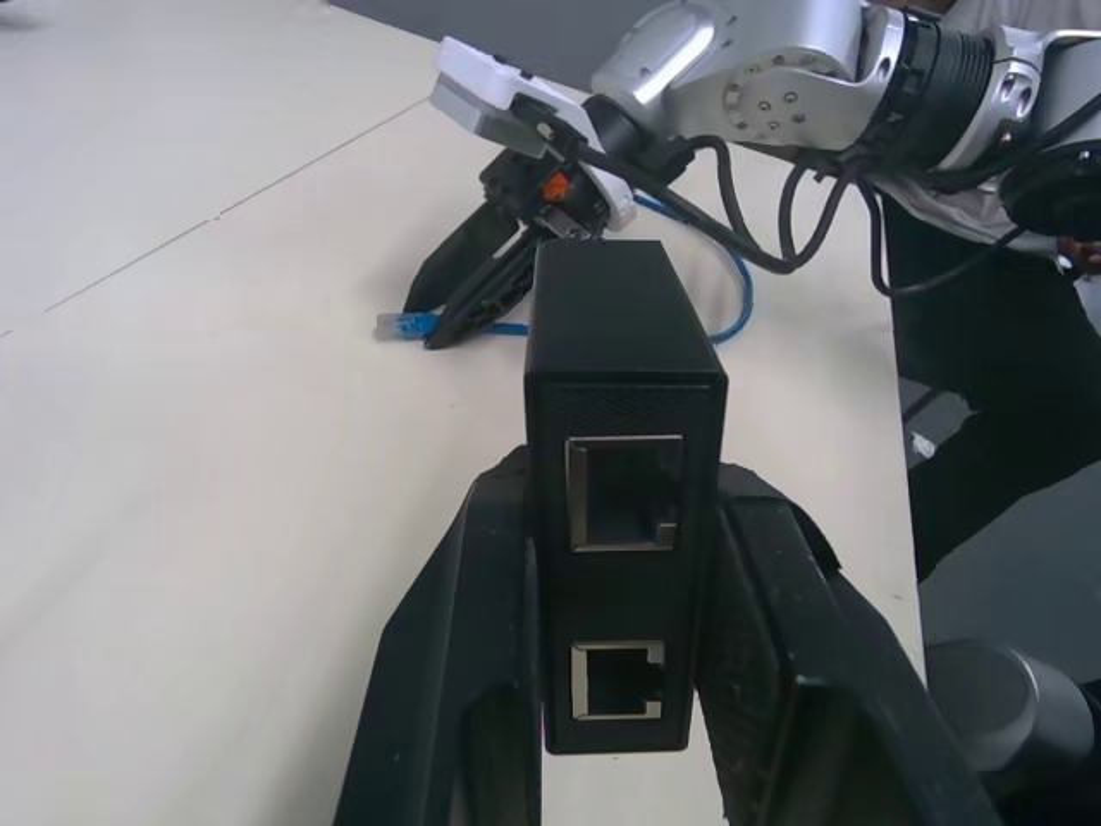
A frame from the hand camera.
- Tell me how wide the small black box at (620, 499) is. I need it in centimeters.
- 2.0 cm
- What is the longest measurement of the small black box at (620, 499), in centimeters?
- 7.4 cm
